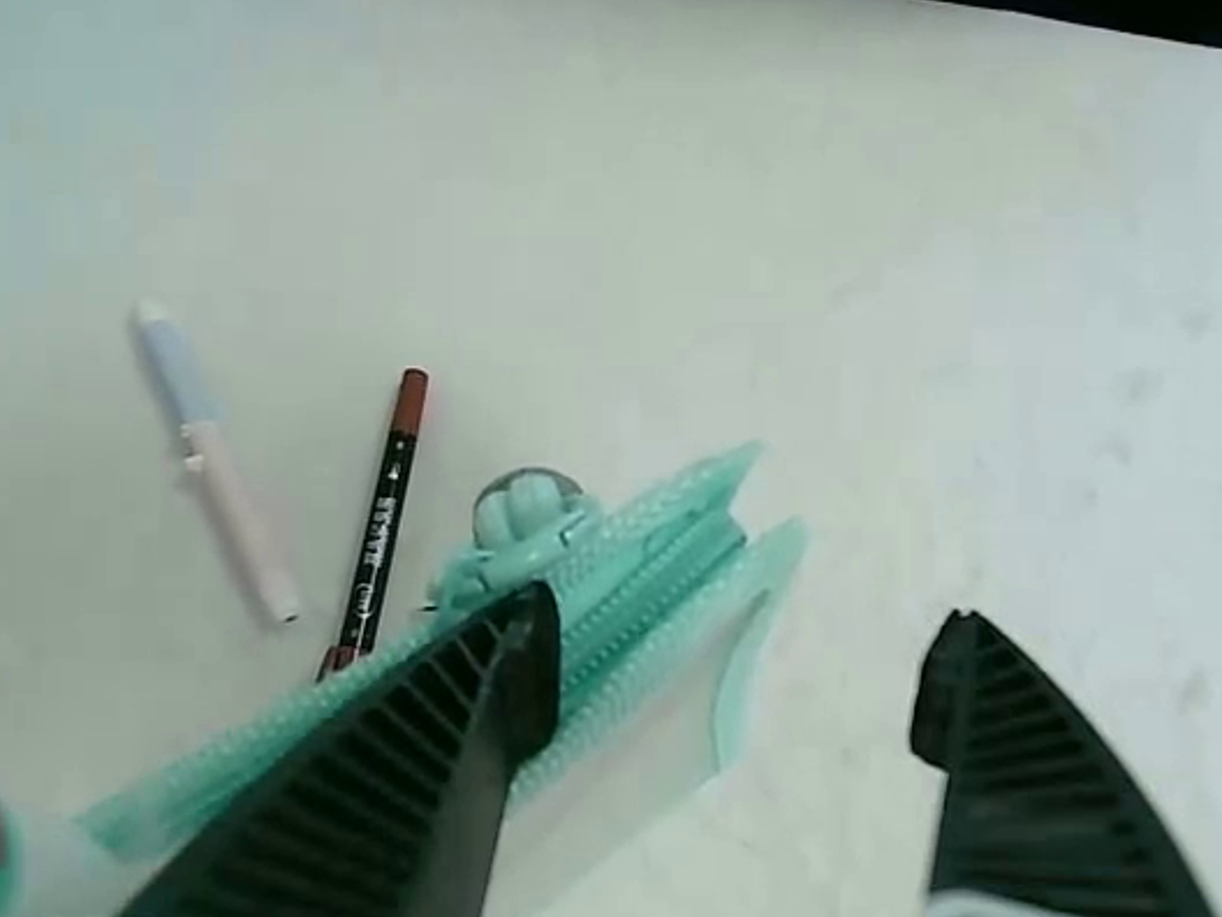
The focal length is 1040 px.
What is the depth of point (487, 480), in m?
0.305
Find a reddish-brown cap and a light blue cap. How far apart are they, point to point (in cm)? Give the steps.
Reddish-brown cap: at (410, 404), depth ~ 30.4 cm
Light blue cap: at (172, 367), depth ~ 31.8 cm
Difference in the image plane ~ 7.6 cm
Depth difference = 31.8 - 30.4 = 1.4 cm
Straight-line distance = sqrt(difference in the image plane**2 + depth difference**2) = sqrt(7.6**2 + 1.4**2) = 7.7 cm
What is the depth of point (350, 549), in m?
0.303
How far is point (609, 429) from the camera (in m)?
0.307
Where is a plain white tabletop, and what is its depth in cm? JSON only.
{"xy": [947, 174], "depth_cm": 32.0}
